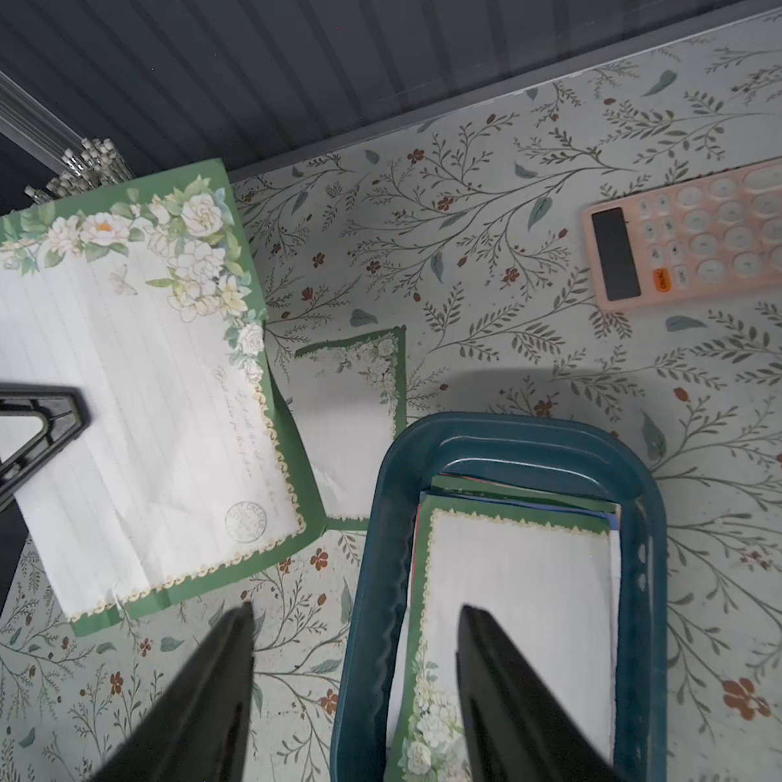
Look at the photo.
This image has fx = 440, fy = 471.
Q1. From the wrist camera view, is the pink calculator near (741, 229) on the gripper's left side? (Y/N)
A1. N

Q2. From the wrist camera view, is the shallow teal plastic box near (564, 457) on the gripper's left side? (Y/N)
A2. N

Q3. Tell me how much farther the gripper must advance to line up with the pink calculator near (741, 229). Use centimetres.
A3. roughly 24.7 centimetres

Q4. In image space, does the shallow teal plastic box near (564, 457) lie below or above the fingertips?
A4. above

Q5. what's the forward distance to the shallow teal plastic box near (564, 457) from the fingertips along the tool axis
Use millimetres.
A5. roughly 177 millimetres

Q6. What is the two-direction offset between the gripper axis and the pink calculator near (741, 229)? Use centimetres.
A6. 25.5 centimetres right, then 4.3 centimetres up

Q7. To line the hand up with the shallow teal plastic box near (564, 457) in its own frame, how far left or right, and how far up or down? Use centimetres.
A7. 13.3 centimetres right, then 8.2 centimetres down

